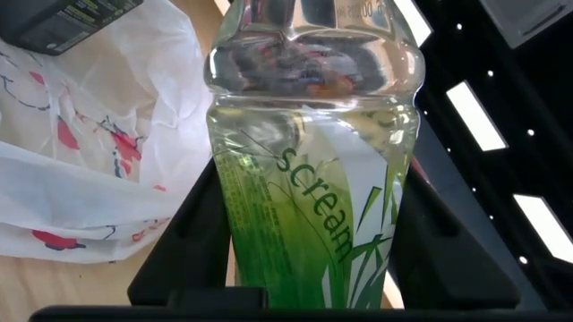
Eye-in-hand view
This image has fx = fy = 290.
From the camera, how far is the bag at pixel (80, 153)?
A. 9.4 inches
B. 4.4 inches
-> A. 9.4 inches
How much is the distance from point (91, 268) to the bag at pixel (80, 153)?
A. 1.5 inches
B. 6.2 inches
C. 3.9 inches
D. 2.5 inches
-> C. 3.9 inches
How much distance separates the camera from point (166, 147)?
A. 44.6 inches
B. 12.9 inches
C. 19.6 inches
D. 29.5 inches
-> B. 12.9 inches
